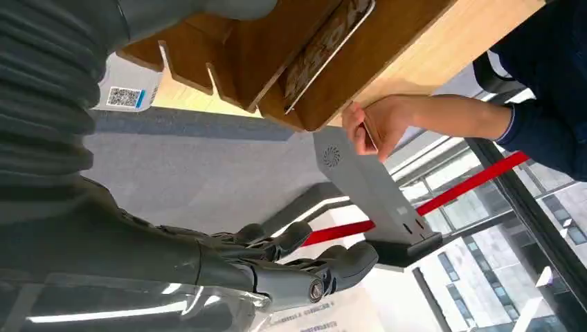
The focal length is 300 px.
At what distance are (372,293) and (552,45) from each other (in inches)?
115.38

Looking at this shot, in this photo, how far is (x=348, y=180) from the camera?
126.7cm

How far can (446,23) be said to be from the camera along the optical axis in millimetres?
372

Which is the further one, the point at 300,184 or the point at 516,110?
the point at 300,184

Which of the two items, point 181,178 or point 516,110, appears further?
point 181,178

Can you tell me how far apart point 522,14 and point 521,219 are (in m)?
2.867

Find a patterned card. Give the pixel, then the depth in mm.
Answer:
(325, 52), 114 mm

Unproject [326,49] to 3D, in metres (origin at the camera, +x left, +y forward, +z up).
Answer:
(-0.012, 0.115, 0.046)

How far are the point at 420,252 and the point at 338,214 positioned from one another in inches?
86.27

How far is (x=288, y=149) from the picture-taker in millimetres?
2304

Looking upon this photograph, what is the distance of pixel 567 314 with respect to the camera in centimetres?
275.2

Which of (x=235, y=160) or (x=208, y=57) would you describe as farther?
(x=235, y=160)

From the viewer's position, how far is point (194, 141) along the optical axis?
173.9 cm

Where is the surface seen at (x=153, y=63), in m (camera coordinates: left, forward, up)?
(0.068, 0.143, 0.050)

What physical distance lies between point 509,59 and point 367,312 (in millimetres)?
2835

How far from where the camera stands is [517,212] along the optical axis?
2663 mm

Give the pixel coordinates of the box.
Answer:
[402,49]

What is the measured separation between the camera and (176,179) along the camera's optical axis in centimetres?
204.2

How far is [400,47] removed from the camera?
137 millimetres
